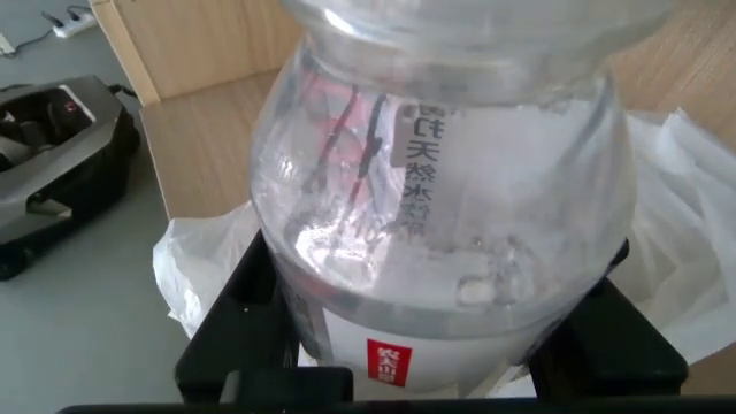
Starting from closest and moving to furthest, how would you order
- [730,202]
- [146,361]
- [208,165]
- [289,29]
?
[730,202]
[208,165]
[289,29]
[146,361]

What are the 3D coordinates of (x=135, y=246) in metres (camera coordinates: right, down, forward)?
(-0.602, 0.106, 0.963)

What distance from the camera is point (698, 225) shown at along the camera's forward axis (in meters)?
0.281

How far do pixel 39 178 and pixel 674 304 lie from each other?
127.5 cm

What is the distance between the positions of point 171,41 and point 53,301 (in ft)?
2.673

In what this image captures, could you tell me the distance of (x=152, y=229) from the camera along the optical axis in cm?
99.5

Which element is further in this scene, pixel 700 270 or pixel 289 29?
pixel 289 29

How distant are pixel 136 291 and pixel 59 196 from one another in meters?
0.355

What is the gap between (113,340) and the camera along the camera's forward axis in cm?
82.9

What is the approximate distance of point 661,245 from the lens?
1.007 ft

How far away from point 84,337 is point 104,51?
1150mm

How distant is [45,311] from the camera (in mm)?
858

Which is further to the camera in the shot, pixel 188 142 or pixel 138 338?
pixel 138 338

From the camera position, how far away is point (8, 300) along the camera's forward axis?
34.13 inches

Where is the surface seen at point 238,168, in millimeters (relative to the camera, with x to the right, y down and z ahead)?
(-119, -34, 345)

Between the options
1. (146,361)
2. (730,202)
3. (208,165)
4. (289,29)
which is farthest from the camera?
(146,361)

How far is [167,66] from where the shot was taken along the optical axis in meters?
0.414

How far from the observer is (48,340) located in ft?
2.695

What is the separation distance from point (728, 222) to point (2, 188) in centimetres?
127.7

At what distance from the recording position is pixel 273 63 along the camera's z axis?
478 mm

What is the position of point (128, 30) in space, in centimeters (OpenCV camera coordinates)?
(-24.1, -17.7, 37.4)

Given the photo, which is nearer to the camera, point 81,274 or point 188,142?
point 188,142
